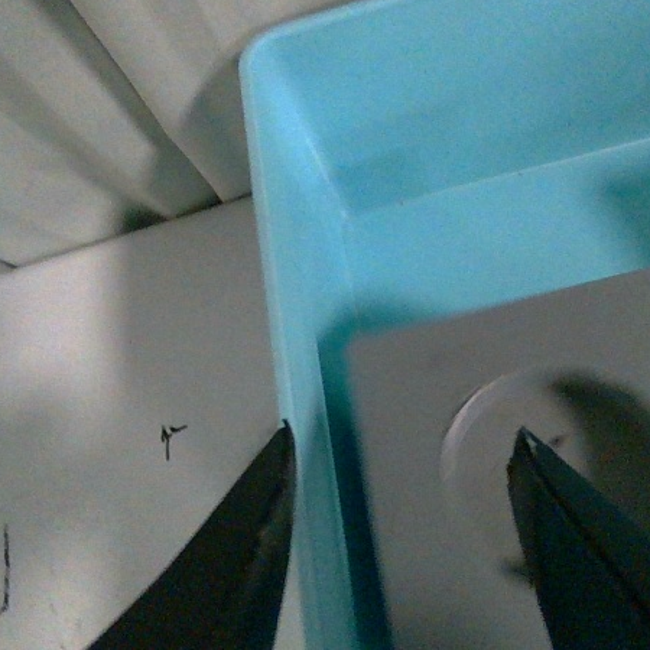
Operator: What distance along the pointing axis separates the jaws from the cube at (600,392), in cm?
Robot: About 3.4 cm
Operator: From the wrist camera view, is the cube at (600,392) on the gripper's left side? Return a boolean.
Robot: False
